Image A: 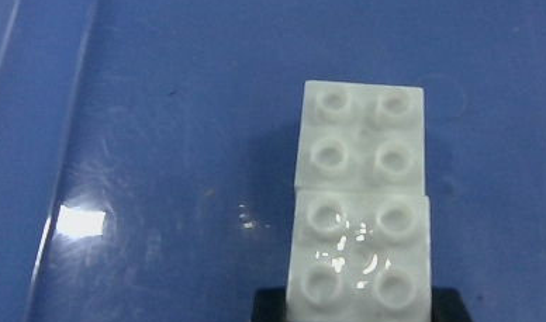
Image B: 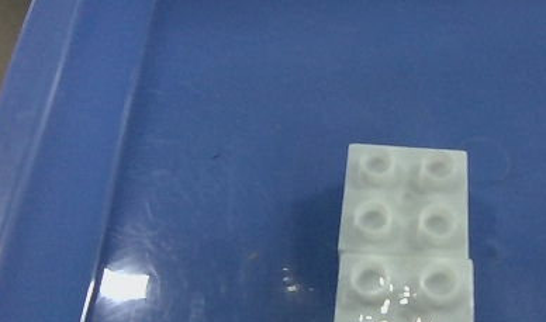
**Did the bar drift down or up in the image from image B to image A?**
Up.

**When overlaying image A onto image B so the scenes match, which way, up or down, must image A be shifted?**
Down.

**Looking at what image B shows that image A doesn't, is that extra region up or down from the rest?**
Up.

